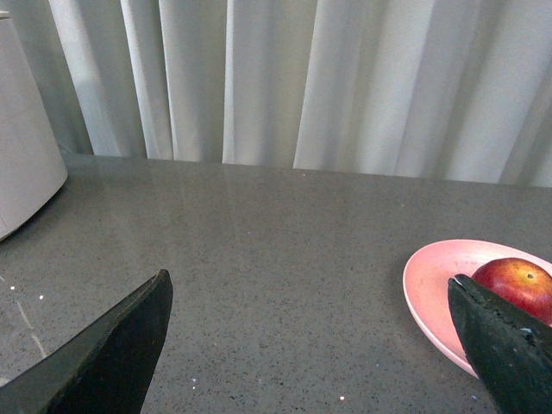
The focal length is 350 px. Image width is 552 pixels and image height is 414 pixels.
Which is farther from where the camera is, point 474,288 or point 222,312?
point 222,312

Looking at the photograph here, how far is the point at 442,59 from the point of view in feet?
1.917

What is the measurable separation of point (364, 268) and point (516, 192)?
0.404m

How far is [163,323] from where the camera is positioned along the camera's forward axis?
0.094m

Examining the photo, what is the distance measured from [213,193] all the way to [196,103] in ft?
0.640

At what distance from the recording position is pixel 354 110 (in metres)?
0.677

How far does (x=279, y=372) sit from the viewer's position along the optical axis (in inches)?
13.20

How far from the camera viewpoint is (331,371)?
13.25 inches

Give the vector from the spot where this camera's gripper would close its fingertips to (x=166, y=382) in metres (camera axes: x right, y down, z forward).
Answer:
(-0.113, 0.141, 0.224)

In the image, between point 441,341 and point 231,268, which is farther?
point 231,268

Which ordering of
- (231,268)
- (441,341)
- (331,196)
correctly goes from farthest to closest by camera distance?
(331,196), (231,268), (441,341)

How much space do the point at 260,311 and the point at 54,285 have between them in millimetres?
270

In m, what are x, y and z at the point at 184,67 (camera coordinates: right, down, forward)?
(-0.171, -0.270, 0.641)

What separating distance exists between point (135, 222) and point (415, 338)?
443 millimetres

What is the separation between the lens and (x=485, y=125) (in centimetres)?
63.7

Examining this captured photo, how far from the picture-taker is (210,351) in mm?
355

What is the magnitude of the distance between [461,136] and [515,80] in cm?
12.5

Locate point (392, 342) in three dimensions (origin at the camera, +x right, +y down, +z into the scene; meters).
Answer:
(0.124, 0.139, 0.365)

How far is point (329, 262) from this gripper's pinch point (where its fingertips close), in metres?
0.384

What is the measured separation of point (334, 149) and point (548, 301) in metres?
0.469

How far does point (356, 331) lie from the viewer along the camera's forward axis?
37.7 cm

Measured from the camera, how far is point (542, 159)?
673mm

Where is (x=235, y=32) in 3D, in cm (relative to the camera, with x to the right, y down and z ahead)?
(-6.7, -30.5, 58.0)

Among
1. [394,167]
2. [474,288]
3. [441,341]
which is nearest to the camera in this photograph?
[474,288]

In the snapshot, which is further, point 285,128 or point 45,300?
point 285,128

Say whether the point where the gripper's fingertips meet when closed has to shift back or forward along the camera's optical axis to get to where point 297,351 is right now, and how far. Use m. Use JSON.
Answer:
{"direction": "forward", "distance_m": 0.254}

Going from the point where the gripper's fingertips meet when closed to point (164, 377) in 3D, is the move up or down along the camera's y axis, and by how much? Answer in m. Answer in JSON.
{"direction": "down", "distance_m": 0.138}
